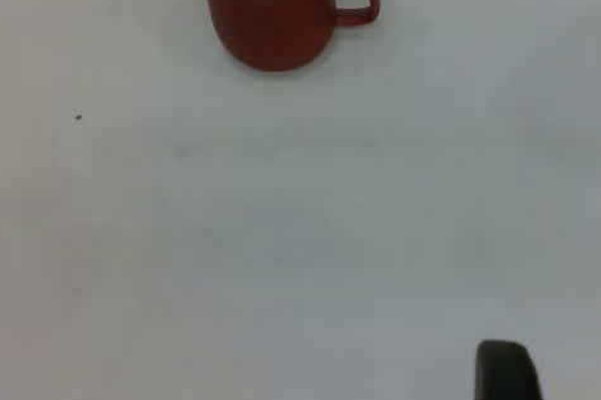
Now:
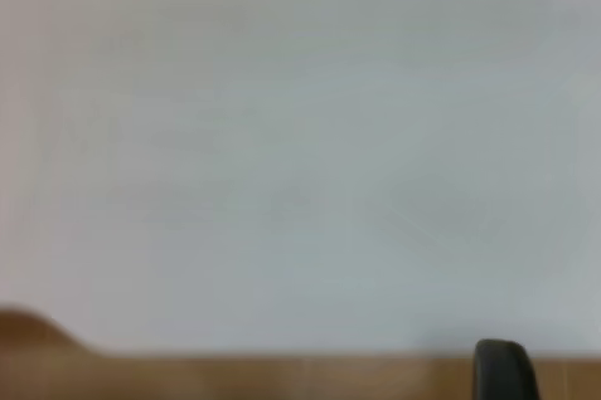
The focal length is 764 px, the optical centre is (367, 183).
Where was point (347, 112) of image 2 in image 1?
[390, 295]
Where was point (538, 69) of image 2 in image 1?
[561, 264]
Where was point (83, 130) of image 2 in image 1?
[158, 304]
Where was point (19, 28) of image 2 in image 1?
[116, 219]
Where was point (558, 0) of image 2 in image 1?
[576, 207]
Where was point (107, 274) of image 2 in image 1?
out of view
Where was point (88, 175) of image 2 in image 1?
[157, 344]
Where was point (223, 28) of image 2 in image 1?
[287, 222]
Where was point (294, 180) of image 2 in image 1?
[340, 354]
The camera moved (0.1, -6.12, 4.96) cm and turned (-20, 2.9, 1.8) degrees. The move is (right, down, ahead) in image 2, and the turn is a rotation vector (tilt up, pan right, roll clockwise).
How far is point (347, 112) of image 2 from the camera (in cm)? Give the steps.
Match in image 1: (390, 295)
Lens distortion: small
Without the rotation = (390, 295) rotated by (20, -2.9, -1.8) degrees = (350, 25)
Parallax in y = 25 - 112 = -87 px
Pixels from centre = 25 - 183 = -158 px
Depth = (focal length * move down - pixels from centre * move ahead) / parallax = (764 * (-6.12) - (-158) * 4.96) / (-87) = (-4675.68 - (-783.68)) / (-87) = -3892 / (-87) = 44.7 cm
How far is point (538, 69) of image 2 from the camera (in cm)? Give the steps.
Match in image 1: (561, 264)
Lens distortion: small
Without the rotation = (561, 264) rotated by (20, -2.9, -1.8) degrees = (523, -12)
Parallax in y = -12 - 69 = -81 px
Pixels from centre = -12 - 183 = -195 px
Depth = (focal length * move down - pixels from centre * move ahead) / parallax = (764 * (-6.12) - (-195) * 4.96) / (-81) = (-4675.68 - (-967.2)) / (-81) = -3708.48 / (-81) = 45.8 cm
